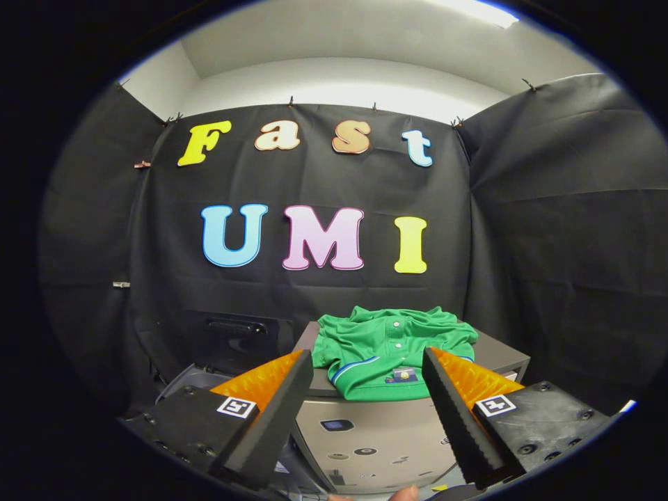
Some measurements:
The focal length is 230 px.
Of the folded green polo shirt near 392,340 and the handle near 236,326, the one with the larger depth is the handle.
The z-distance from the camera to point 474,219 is 101.2 cm.
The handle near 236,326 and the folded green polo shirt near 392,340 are 42.7 cm apart.
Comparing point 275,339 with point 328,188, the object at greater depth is point 328,188.
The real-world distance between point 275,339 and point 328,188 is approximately 78.6 cm.
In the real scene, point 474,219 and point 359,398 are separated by 112.4 cm, point to point.
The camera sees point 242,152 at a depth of 102.7 cm.
